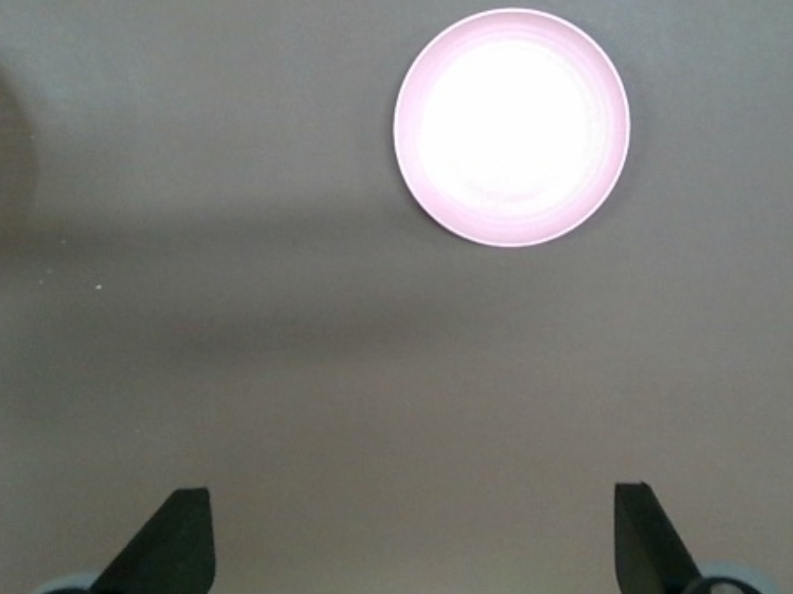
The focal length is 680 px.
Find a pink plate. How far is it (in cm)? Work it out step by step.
Position in the image: (511, 131)
Edges: (511, 9), (511, 245)
Span in pixels = 245 - 9 = 236 px
True span ≈ 19.6 cm
Depth = focal length · true span / span in pixels = 680 · 19.6 / 236 = 56.5 cm
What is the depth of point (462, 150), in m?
0.584
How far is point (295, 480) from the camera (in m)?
0.656
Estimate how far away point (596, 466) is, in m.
0.645
